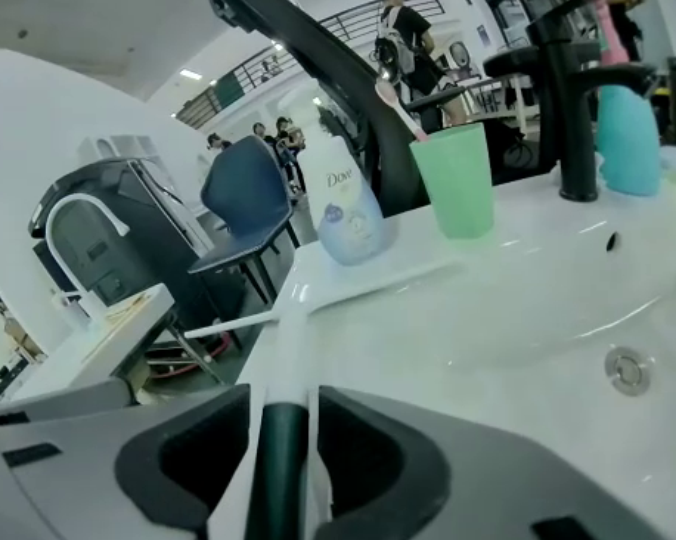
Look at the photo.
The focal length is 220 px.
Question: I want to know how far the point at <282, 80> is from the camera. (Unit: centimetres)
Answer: That's 404.1 centimetres.

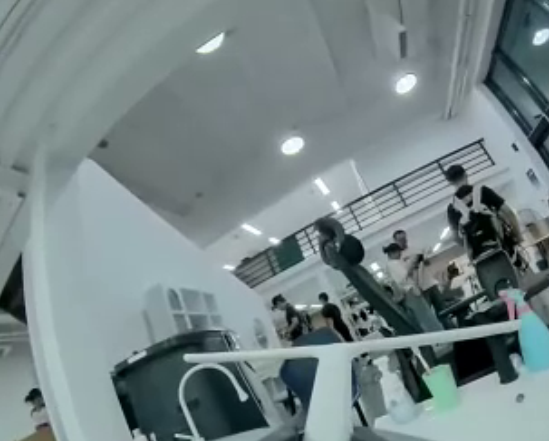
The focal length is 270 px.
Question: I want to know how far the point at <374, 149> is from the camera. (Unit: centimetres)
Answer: That's 653.6 centimetres.

